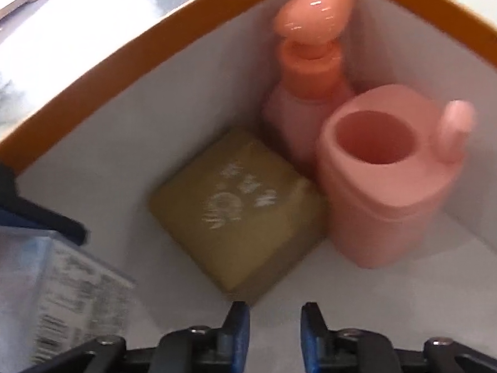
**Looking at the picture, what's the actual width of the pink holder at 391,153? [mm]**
52 mm

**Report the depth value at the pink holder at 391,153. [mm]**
162 mm

